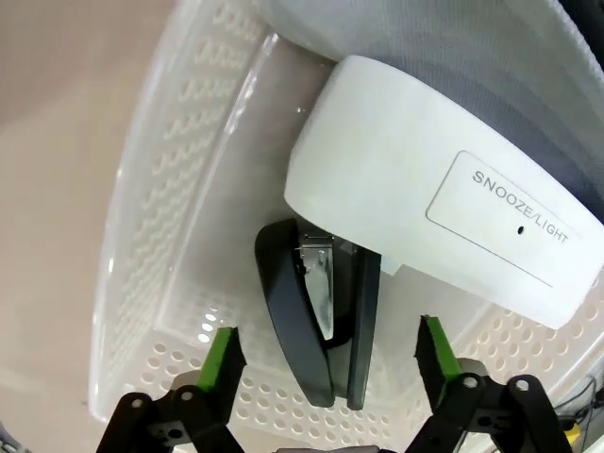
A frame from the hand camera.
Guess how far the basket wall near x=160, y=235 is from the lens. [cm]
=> Around 13.7 centimeters
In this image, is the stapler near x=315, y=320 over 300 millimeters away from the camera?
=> No
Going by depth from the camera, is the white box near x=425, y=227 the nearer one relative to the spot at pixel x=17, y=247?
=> Yes
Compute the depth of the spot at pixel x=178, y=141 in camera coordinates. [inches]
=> Around 4.1 inches
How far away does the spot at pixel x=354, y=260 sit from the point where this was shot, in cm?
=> Around 15.2 centimeters
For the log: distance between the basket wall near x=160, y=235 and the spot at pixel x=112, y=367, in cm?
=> Around 7.1 centimeters
